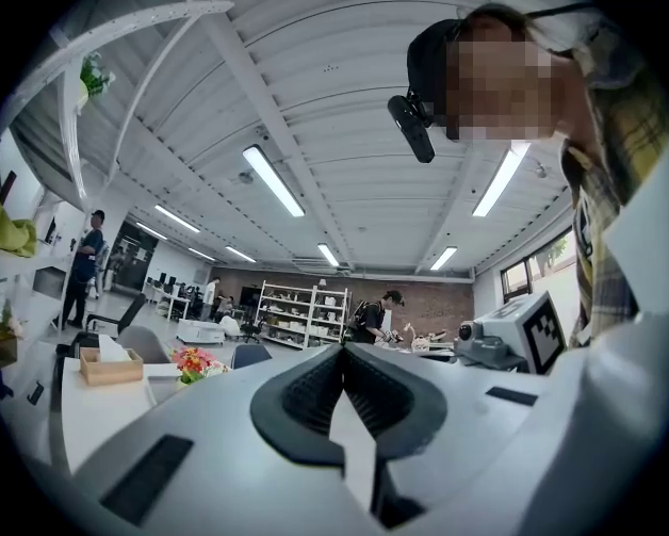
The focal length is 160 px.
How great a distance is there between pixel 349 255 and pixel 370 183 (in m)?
2.581

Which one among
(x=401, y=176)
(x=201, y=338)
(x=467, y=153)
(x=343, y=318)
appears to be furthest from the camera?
(x=343, y=318)

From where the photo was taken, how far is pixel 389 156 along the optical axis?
162.6 centimetres

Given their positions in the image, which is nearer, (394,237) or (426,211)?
(426,211)

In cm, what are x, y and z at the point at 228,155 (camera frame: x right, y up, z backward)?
(-152.6, 160.4, -178.5)

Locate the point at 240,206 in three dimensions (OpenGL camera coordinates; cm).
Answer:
(-197.7, 128.5, -299.0)

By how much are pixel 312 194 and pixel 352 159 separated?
2.536 feet

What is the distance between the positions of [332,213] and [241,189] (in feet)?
5.674

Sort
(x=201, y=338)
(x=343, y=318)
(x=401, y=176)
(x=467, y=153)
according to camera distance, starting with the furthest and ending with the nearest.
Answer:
(x=343, y=318)
(x=201, y=338)
(x=401, y=176)
(x=467, y=153)

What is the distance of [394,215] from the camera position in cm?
268.2

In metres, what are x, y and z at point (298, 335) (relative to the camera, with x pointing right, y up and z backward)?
(-1.143, -2.147, -4.895)

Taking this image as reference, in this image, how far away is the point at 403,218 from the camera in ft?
8.894

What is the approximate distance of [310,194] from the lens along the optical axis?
2.227 meters

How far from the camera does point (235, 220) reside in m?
3.471

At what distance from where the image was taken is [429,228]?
2804 millimetres

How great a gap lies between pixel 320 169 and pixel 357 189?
61.5 centimetres

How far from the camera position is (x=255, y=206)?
2.941 meters

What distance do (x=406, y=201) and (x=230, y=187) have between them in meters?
3.034

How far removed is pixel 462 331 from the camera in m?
0.154

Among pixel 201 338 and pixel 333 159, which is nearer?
pixel 333 159

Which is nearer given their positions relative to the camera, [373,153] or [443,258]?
[373,153]

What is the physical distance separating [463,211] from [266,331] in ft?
19.838

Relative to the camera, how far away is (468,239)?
111.92 inches
